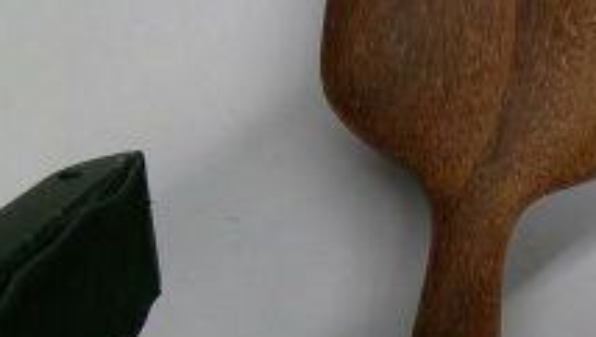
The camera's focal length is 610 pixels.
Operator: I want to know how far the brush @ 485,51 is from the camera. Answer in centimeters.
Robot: 13.2
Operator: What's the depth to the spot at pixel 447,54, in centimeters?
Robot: 13.4
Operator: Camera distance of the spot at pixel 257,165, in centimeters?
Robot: 17.0
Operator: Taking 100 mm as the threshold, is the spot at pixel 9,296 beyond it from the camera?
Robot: no
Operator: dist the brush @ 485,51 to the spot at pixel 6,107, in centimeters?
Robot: 13.2
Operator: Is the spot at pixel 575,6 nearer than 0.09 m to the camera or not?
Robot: no
